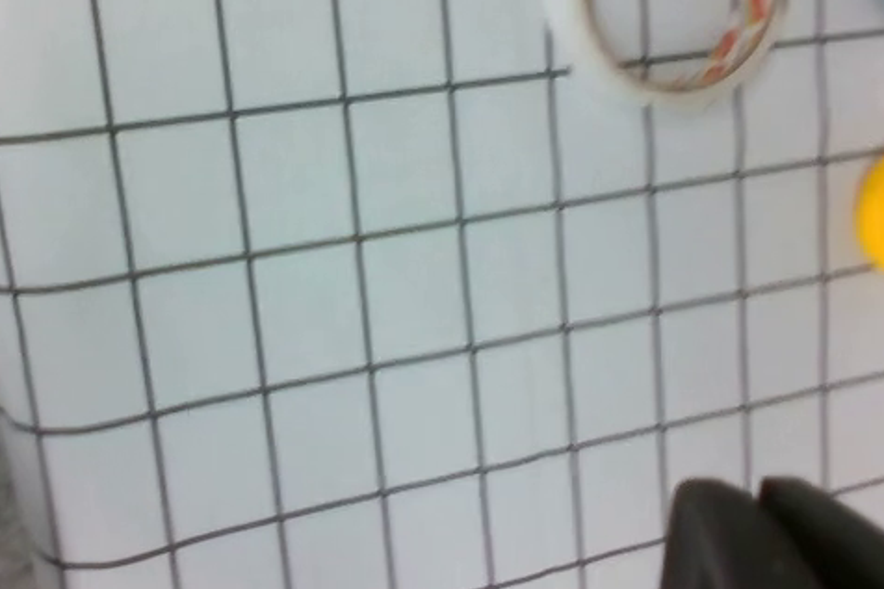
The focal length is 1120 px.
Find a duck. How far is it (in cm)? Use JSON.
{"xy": [883, 209], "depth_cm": 44.6}
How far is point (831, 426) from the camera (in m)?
0.475
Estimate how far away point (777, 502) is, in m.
0.106
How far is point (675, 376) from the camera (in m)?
0.446
